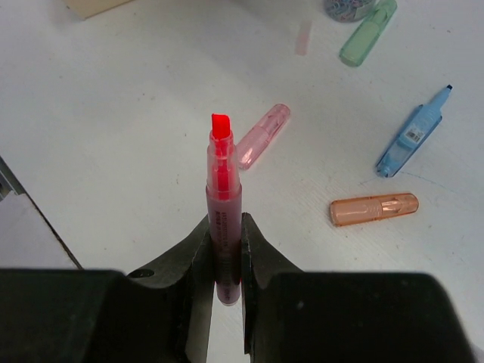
Whats the length of the orange marker located at (355, 211)
Report lengths in cm.
~9 centimetres
Whats the length of the blue marker located at (426, 117)
Report lengths in cm.
~12 centimetres
how wide would u say the orange marker located at (355, 211) is
Report lengths in cm.
~2 centimetres
camera to the pink marker located at (258, 139) distance pls
Report lengths in cm.
~33 centimetres
